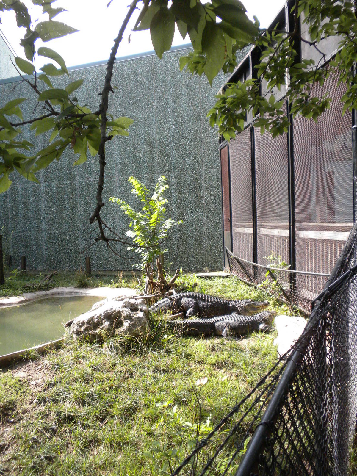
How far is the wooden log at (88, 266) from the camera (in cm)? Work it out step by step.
Opposite edges: (87, 256), (88, 275)
Actual span ≈ 40.7 cm
Apparent span = sqrt((88 - 87)^2 + (275 - 256)^2) = 19 px
Focal length ≈ 510 px
Depth = focal length * actual span / apparent span = 510 * 40.7 / 19 = 1092.5 cm
